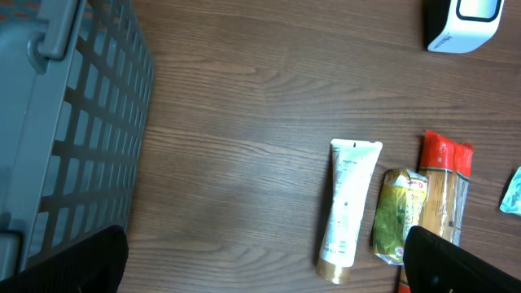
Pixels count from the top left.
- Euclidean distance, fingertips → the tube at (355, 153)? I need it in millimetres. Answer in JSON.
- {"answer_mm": 334}
